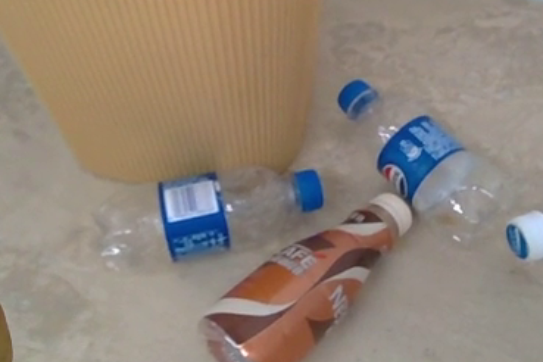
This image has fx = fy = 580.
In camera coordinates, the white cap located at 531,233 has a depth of 37.8 cm.
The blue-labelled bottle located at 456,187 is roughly 5.6 cm across.
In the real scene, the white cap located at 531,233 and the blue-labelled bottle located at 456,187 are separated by 5.5 cm, point to point.
